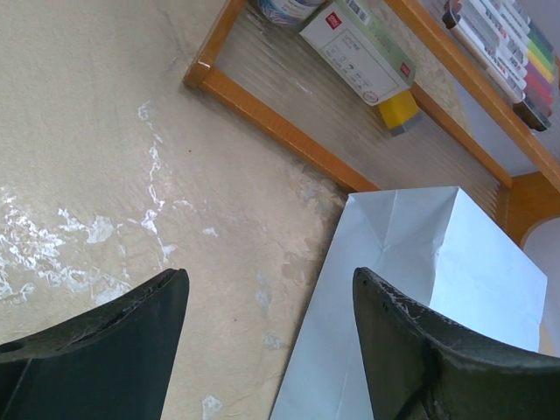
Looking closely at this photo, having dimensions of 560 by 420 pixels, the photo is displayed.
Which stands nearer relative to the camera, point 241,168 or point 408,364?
point 408,364

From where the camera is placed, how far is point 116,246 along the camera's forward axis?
0.268 meters

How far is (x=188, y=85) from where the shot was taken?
32.0 centimetres

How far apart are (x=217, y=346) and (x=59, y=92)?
218 mm

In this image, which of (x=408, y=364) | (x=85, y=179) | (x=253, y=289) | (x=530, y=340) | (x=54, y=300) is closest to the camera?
(x=408, y=364)

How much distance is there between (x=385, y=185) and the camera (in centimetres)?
43.5

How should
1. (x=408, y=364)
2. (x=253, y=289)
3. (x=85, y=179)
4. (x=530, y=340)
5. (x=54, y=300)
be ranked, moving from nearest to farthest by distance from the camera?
(x=408, y=364) < (x=54, y=300) < (x=85, y=179) < (x=253, y=289) < (x=530, y=340)

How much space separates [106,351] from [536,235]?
2.183 ft

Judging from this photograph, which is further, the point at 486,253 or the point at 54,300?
the point at 486,253

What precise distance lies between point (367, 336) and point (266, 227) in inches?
8.73

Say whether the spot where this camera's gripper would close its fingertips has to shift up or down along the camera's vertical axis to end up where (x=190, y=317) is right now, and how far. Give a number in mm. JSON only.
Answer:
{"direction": "down", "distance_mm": 56}

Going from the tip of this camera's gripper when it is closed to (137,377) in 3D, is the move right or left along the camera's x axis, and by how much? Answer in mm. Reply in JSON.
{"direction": "left", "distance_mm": 33}

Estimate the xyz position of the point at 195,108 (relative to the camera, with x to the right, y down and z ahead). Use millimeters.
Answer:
(-71, -85, 320)

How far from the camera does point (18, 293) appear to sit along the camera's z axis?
0.762ft

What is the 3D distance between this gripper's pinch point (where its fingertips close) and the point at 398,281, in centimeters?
15.9

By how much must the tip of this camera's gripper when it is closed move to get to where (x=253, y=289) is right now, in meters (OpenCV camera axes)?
(-0.018, 0.042, 0.173)

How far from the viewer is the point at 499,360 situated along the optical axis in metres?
0.061

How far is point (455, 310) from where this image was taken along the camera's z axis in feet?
0.882

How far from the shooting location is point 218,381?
291 millimetres

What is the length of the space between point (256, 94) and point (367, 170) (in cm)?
15.4

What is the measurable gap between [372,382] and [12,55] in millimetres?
294

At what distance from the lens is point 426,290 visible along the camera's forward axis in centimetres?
25.7

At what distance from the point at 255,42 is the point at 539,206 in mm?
460

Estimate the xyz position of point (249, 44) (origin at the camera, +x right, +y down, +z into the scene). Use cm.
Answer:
(-2.8, -15.3, 34.8)

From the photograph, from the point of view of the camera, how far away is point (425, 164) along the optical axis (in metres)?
0.482

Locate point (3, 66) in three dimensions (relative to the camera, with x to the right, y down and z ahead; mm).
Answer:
(-181, -94, 249)

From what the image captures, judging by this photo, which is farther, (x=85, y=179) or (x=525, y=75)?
(x=525, y=75)
